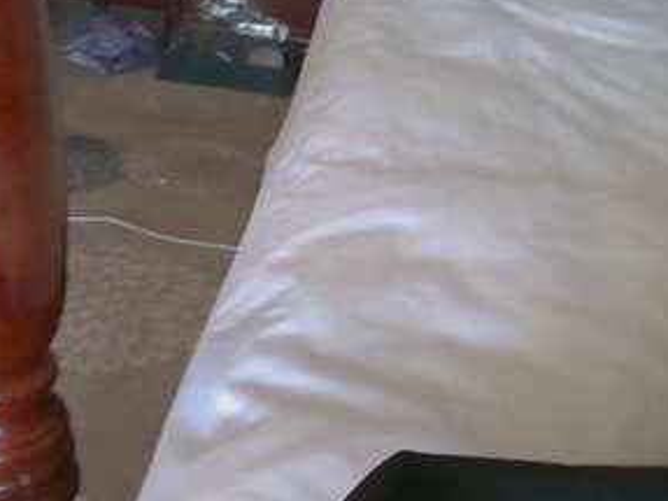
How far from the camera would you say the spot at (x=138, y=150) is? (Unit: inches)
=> Somewhere near 89.0 in.
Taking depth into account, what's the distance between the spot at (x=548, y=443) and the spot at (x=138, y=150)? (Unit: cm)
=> Best guess: 195.0 cm.
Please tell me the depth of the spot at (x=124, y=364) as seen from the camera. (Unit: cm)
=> Roughly 148.2 cm from the viewpoint.
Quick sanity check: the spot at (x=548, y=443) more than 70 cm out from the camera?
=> No.
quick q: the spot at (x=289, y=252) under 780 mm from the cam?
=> Yes.
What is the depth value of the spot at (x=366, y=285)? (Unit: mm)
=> The camera is 534 mm from the spot at (x=366, y=285).
